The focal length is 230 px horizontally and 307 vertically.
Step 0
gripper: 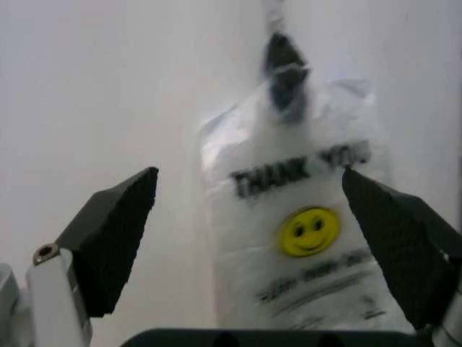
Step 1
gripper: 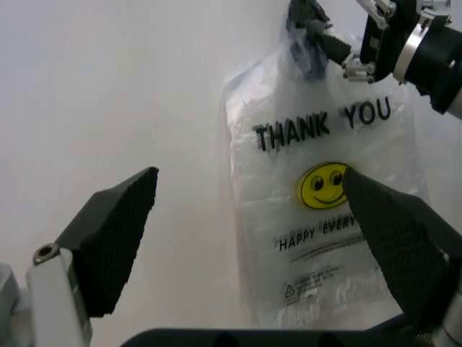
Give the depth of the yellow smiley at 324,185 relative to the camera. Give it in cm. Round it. 42 cm
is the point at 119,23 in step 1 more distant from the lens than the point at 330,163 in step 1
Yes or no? No
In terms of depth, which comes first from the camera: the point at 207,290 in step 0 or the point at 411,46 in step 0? The point at 207,290 in step 0
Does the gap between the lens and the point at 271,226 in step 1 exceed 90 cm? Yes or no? No
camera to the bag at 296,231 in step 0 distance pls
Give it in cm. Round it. 40 cm
